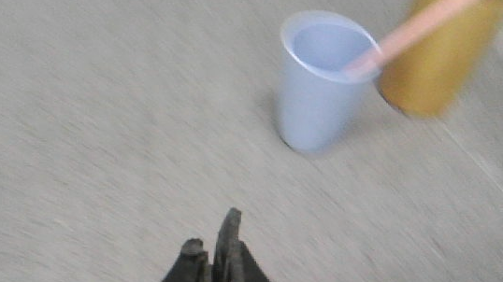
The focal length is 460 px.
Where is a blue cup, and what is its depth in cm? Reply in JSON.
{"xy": [319, 96], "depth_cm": 37.5}
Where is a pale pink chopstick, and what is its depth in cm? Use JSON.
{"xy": [394, 45], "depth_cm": 35.8}
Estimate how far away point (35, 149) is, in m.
0.429
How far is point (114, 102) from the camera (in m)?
0.477
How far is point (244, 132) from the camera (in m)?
0.463
